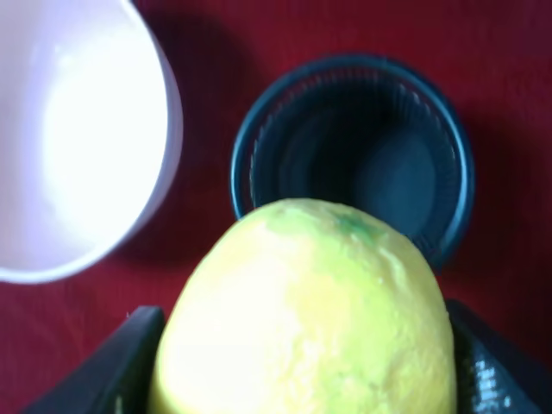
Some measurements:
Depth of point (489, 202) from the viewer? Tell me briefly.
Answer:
Close to 26 centimeters.
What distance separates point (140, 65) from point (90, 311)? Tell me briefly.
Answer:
Around 15 centimeters, point to point.
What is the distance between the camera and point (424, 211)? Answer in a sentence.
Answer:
It's about 24 centimeters away.
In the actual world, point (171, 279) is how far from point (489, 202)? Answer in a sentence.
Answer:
It comes to 17 centimeters.
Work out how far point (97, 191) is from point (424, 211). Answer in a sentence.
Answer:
The distance is about 18 centimeters.
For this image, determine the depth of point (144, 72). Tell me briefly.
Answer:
About 29 centimeters.
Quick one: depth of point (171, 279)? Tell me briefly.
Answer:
Around 30 centimeters.
